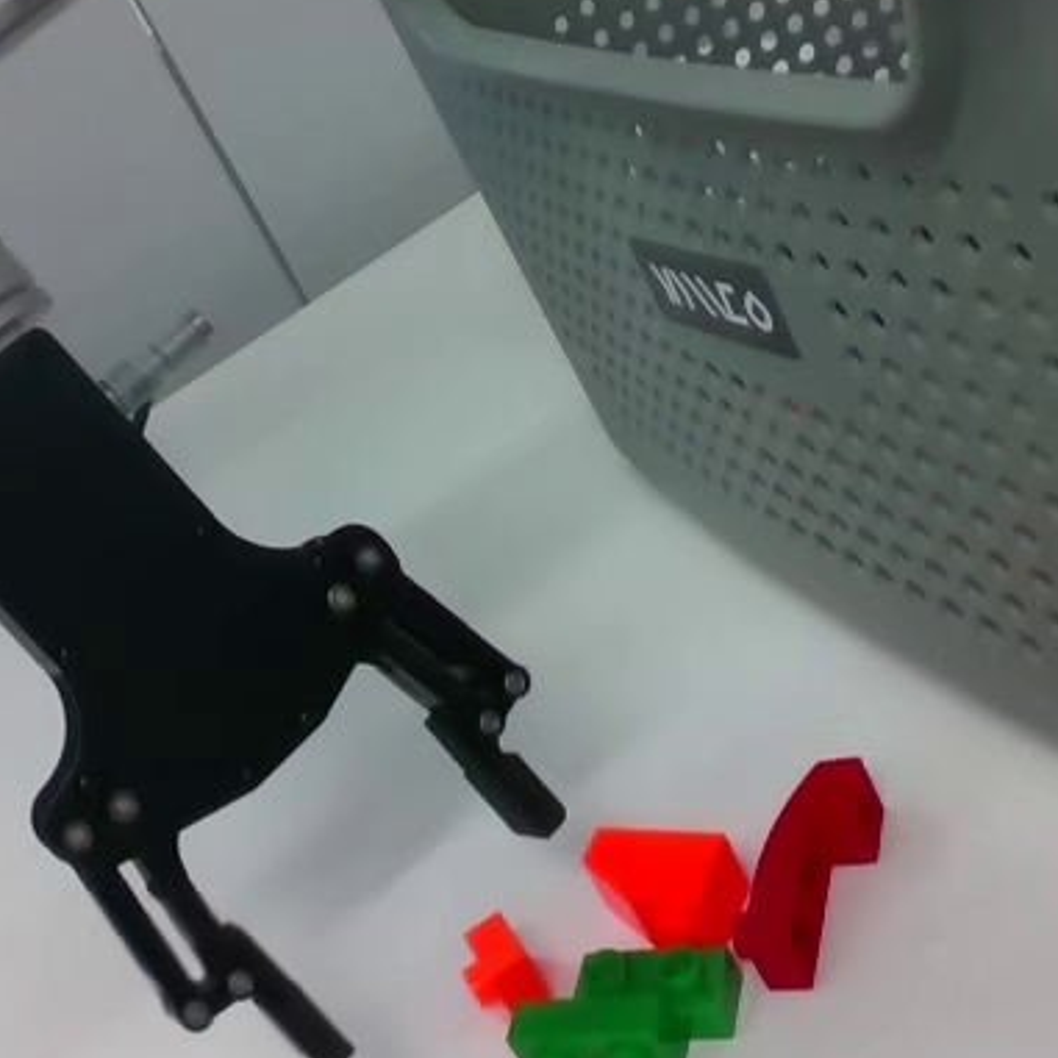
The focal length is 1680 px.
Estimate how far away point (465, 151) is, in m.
0.45
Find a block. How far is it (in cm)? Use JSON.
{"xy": [678, 884], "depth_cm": 35.1}
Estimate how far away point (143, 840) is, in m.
0.34
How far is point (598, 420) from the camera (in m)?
0.55
